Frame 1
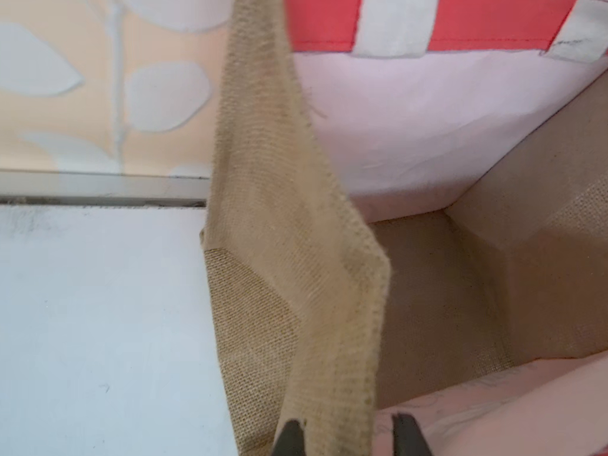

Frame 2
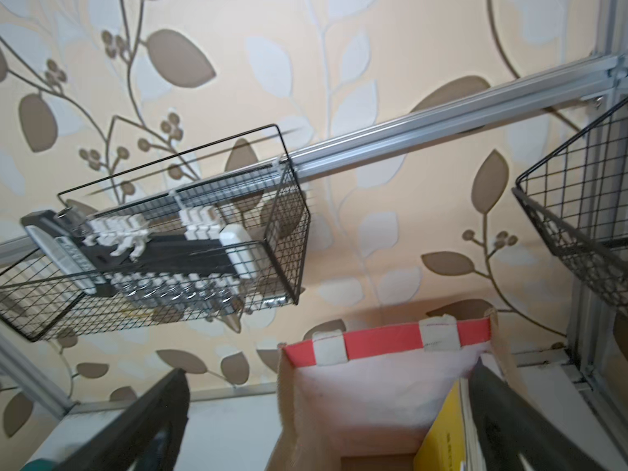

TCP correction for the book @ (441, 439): 129 millimeters right; 243 millimeters down
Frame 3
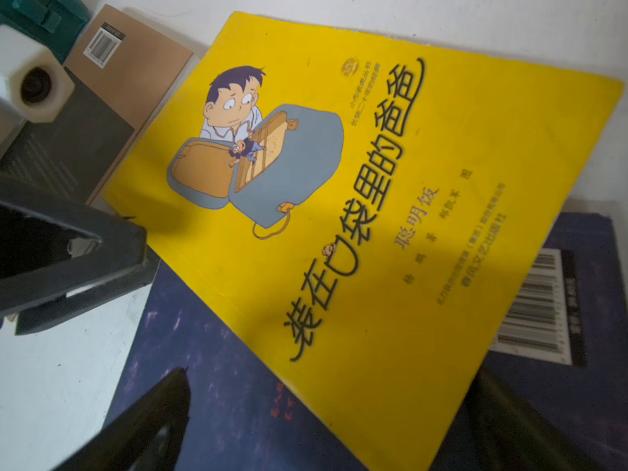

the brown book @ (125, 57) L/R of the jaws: Left
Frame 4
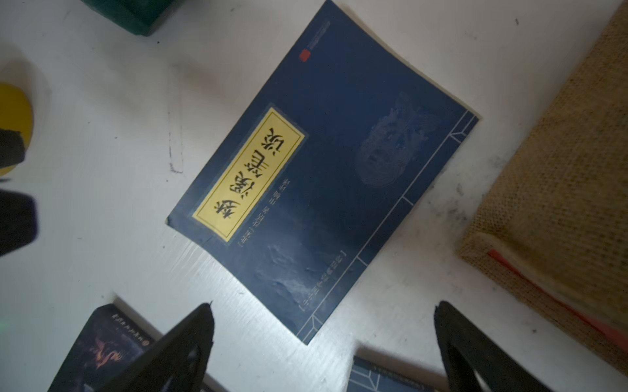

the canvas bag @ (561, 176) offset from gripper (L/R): 114 millimeters right
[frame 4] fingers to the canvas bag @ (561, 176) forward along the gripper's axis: 34 millimeters
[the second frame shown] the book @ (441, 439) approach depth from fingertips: 114 millimeters
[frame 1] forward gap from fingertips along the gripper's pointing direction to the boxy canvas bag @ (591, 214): 176 millimeters
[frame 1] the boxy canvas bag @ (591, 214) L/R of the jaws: Right
